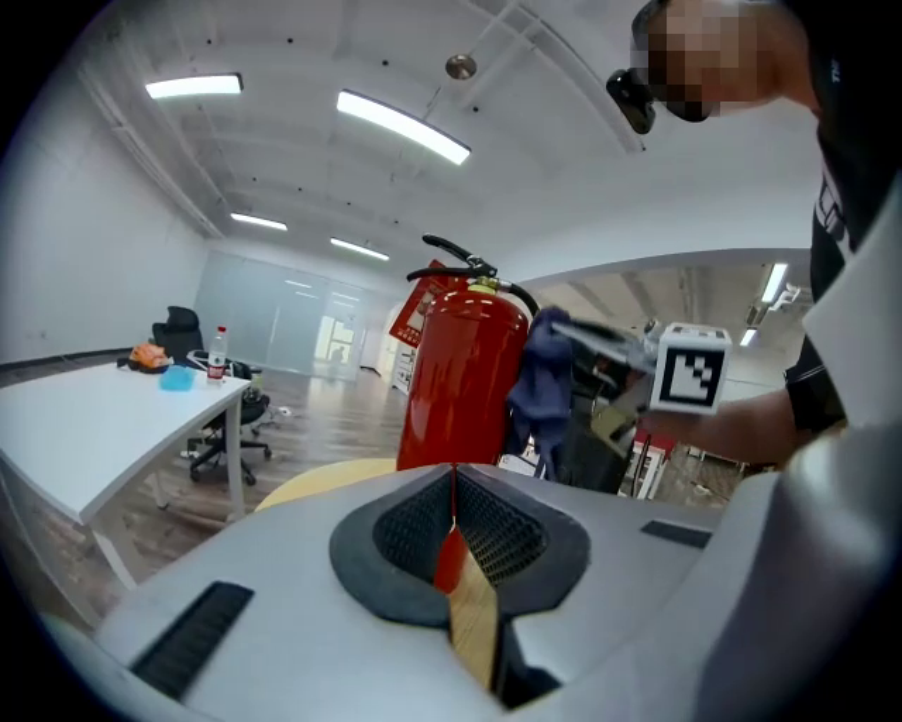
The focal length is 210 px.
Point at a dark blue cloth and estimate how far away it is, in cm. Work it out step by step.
Pixel: (540, 395)
Edge pixels: (512, 390), (570, 394)
Size in pixels = sqrt((570 - 512)**2 + (394 - 390)**2) = 58 px
Physical size ~ 6.2 cm
Depth = focal length * physical size / size in pixels = 210 * 6.2 / 58 = 22.4 cm
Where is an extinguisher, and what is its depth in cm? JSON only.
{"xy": [474, 332], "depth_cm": 21.0}
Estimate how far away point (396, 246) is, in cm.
483.3
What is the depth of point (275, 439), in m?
1.637
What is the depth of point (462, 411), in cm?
21.2
